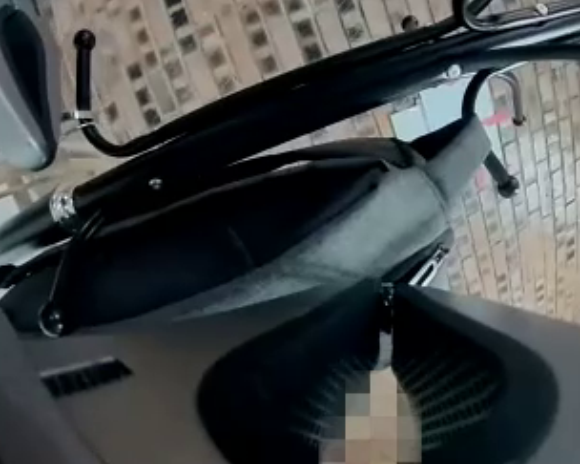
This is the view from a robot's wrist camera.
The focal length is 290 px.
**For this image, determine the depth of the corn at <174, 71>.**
not found

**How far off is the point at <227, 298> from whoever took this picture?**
14.4 cm

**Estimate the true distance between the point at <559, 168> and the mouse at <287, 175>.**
no mouse visible

